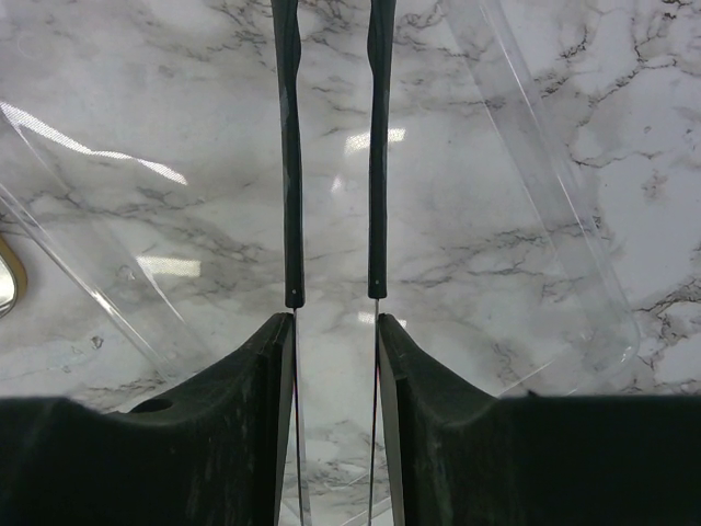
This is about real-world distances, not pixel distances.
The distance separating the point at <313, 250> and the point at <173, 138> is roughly 3.6 inches.
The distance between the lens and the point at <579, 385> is 11.5 inches.
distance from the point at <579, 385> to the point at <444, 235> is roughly 5.9 inches
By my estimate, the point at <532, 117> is 9.2 inches from the camera.
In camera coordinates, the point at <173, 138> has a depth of 8.5 inches.
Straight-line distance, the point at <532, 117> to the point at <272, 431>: 8.4 inches.
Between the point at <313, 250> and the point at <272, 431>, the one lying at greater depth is the point at <313, 250>.
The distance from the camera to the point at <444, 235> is 9.7 inches.
